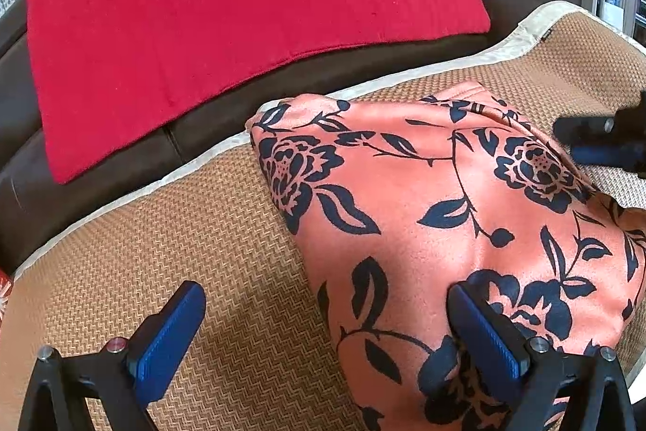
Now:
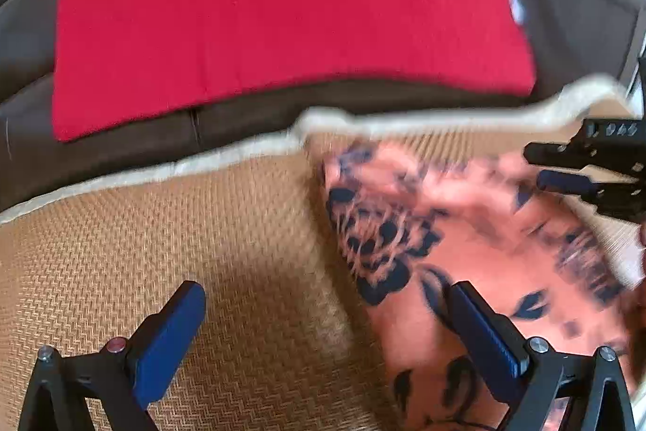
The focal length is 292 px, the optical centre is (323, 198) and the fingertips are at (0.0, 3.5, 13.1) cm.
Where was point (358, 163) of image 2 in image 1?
[279, 114]
